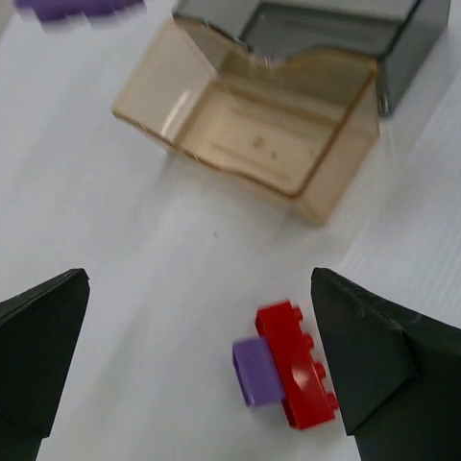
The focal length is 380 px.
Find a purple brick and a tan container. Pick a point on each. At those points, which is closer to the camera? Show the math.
Purple brick: at (254, 364), depth ~ 19.3 cm
Tan container: at (290, 129), depth ~ 26.7 cm
Compare the depths: 19.3 < 26.7
Answer: purple brick
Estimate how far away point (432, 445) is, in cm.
7.2
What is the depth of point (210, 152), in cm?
29.5
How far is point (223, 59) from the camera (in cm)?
27.4
